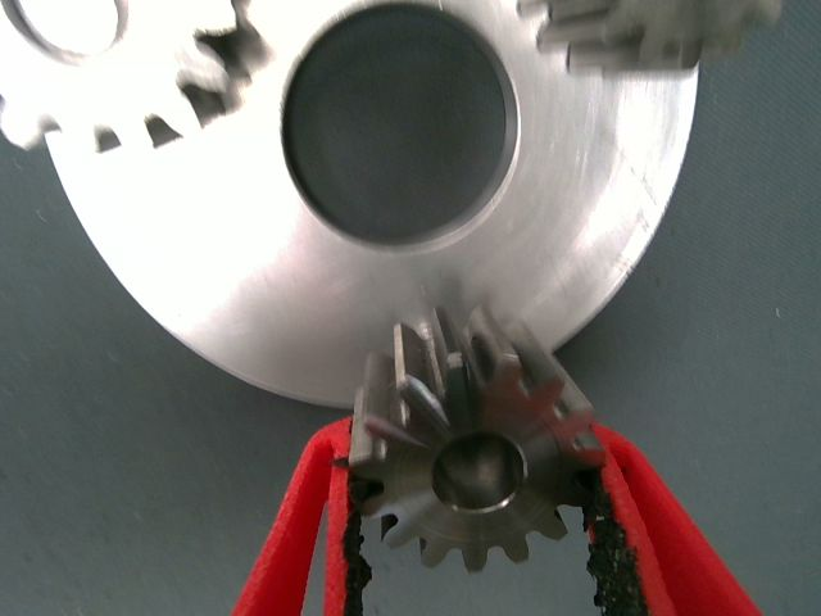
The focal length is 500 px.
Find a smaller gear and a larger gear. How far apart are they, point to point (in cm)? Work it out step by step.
Smaller gear: pixel (475, 442), depth ≈ 8.1 cm
Larger gear: pixel (126, 84), depth ≈ 7.2 cm
Gap across the image ≈ 7.5 cm
Depth gap = 8.1 - 7.2 = 0.9 cm
Distance = sqrt(gap across the image^2 + depth gap^2) = sqrt(7.5^2 + 0.9^2) = 7.6 cm
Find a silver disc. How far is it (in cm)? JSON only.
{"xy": [200, 221], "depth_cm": 10.8}
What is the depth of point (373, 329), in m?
0.13
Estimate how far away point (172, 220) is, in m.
0.11
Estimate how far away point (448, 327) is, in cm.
9.6
